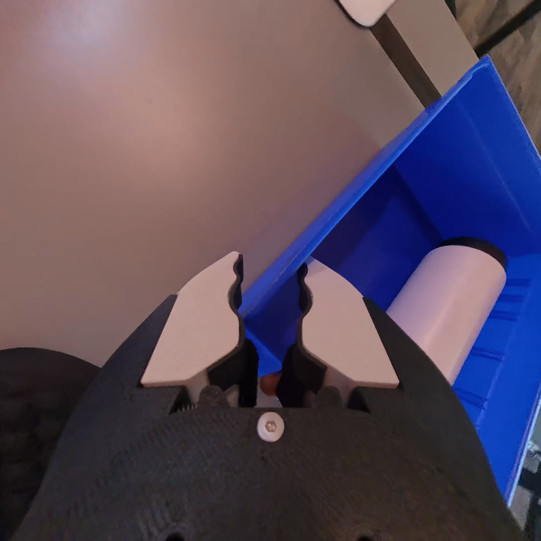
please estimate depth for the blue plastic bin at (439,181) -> 259 millimetres.
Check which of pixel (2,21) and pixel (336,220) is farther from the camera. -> Pixel (2,21).
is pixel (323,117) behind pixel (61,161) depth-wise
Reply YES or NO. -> YES.
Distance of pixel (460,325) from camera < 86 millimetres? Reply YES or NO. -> NO.
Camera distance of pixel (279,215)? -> 214 millimetres.
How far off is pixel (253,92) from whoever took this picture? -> 214 millimetres.
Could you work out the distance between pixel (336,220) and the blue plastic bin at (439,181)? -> 224 millimetres.
